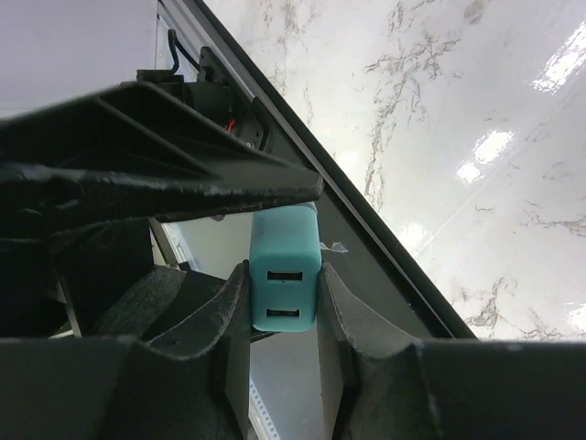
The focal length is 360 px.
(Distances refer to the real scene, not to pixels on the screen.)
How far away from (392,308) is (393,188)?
11.6cm

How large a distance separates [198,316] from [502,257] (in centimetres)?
23.2

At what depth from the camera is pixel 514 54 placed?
0.214 m

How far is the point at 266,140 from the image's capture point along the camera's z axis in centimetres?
44.8

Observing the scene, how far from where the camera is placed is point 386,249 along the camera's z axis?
0.342 m

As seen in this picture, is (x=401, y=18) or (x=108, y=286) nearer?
(x=108, y=286)

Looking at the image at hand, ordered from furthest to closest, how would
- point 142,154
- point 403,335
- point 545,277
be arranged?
point 545,277
point 142,154
point 403,335

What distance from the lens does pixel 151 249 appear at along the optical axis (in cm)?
17.6

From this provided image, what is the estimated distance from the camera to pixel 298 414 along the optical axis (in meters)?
0.564

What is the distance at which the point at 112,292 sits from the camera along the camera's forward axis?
0.155 m

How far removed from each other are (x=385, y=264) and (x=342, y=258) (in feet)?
0.179

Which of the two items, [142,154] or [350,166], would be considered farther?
[350,166]

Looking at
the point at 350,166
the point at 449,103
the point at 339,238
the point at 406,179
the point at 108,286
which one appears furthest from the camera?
the point at 339,238

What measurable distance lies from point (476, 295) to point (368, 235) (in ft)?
0.375

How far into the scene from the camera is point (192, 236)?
0.799 meters

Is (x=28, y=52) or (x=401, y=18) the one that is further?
(x=28, y=52)

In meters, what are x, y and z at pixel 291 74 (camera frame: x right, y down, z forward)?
(0.000, -0.159, 0.390)

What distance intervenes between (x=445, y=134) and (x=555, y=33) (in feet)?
0.274

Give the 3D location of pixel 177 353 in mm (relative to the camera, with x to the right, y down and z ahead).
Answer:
(-21, 24, 64)

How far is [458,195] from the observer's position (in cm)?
26.4

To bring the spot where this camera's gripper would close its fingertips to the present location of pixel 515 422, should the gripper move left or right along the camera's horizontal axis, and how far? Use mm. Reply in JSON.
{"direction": "right", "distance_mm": 20}

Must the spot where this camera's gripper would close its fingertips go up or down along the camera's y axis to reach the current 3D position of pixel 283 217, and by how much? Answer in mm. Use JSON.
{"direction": "up", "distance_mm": 22}

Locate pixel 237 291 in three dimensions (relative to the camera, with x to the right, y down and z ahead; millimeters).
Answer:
(-16, 22, 110)

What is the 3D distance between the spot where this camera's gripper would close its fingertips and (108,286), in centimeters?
7.7

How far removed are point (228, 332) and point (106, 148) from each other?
83mm

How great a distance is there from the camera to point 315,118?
14.78 inches

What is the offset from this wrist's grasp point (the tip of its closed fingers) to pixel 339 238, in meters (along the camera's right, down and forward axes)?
(0.053, -0.002, 0.234)
